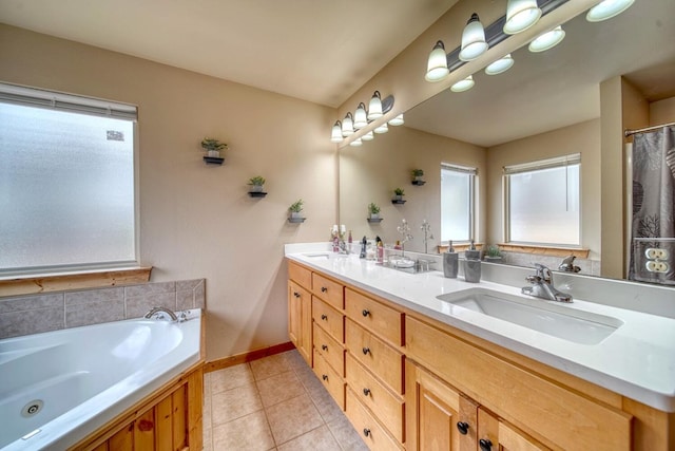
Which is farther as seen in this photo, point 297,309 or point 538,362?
point 297,309

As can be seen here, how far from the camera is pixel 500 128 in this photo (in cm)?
124

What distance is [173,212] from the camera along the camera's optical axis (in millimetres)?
1932

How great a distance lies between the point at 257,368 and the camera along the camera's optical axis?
2.07 m

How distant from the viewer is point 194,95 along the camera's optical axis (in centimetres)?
200

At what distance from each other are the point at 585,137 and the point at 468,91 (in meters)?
0.61

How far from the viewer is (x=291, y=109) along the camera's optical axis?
2395 millimetres

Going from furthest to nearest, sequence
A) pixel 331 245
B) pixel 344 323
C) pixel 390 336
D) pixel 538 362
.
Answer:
pixel 331 245 > pixel 344 323 > pixel 390 336 > pixel 538 362

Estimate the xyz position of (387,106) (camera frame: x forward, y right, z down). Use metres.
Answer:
(1.92, 0.39, -0.92)

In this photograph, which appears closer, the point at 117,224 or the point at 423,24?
the point at 423,24

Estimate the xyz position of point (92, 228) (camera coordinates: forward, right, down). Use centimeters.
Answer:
(177, -174, 2)

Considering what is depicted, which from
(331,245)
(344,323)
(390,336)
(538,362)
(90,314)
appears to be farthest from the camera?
(331,245)

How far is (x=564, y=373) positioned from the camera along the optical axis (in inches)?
21.7

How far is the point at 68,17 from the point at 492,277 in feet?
9.12

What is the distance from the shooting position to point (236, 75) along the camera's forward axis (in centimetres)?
205

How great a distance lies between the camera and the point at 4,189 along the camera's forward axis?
1.56 meters

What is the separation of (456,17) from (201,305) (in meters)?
2.58

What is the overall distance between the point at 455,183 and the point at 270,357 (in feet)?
6.80

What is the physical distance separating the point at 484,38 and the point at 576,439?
152cm

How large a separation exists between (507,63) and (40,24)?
105 inches

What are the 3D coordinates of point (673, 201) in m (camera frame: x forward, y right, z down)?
(0.76, 1.02, -0.07)

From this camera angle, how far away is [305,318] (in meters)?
1.93
